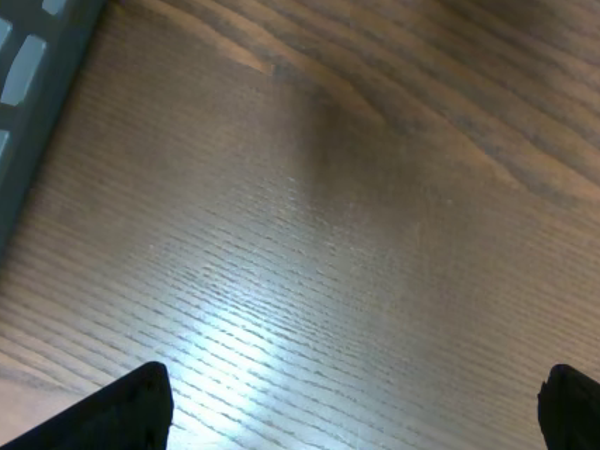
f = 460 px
(1) Now find how far the surface at [472, 184] is from the surface at [373, 446].
Solution: It comes to 144mm.
(2) What's the depth to the surface at [593, 252]?
Solution: 218mm from the camera.
(3) How far into the scene is the surface at [373, 446], counting from the camera?
Solution: Estimated at 233mm.
(4) Quick one: depth of the surface at [37, 276]?
Solution: About 238mm.
(5) What's the range from the camera to the surface at [302, 291]?
Solution: Its depth is about 230mm.
